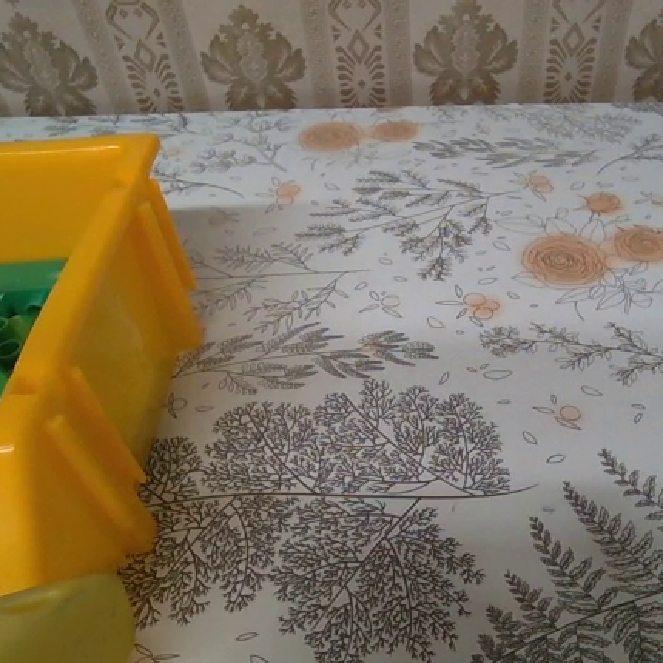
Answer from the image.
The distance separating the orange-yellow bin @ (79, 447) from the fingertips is 3.9in.
